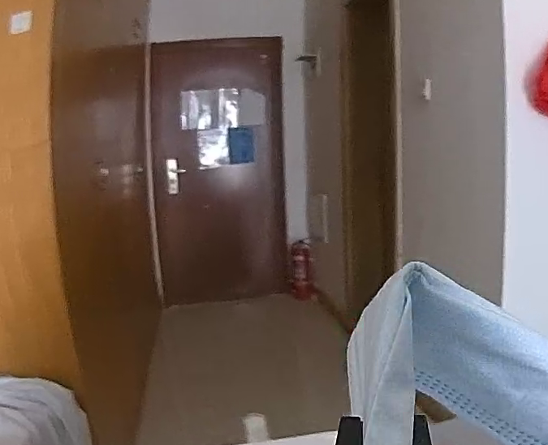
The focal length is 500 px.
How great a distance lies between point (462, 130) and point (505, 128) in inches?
9.88

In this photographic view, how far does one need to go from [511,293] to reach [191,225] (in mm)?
2800

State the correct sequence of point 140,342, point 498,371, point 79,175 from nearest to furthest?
point 498,371 < point 79,175 < point 140,342

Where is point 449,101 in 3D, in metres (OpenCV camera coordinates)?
(0.592, -0.439, 1.645)

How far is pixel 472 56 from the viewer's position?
1.475 meters

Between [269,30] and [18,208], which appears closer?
[18,208]

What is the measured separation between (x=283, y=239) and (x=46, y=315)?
9.044ft

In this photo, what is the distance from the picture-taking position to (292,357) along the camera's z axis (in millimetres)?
2691

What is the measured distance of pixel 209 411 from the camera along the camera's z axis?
7.045 ft

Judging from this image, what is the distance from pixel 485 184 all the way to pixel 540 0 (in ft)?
2.076

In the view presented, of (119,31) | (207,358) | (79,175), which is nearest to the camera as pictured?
(79,175)

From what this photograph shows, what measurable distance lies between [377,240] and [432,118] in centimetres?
118.3

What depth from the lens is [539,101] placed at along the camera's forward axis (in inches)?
50.43

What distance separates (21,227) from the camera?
4.114ft

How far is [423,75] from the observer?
72.32 inches

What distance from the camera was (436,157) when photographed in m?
1.766

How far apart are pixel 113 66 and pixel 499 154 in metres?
1.761

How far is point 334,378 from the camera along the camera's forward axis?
2.376 metres

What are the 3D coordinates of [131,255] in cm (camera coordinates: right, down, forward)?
(-76.8, 15.6, 260.0)

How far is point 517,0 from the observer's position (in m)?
1.277

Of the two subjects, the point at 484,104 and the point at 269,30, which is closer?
the point at 484,104

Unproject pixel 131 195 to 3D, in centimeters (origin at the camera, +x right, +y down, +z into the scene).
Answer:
(-81.8, -16.8, 277.9)

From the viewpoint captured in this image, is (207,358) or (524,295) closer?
(524,295)
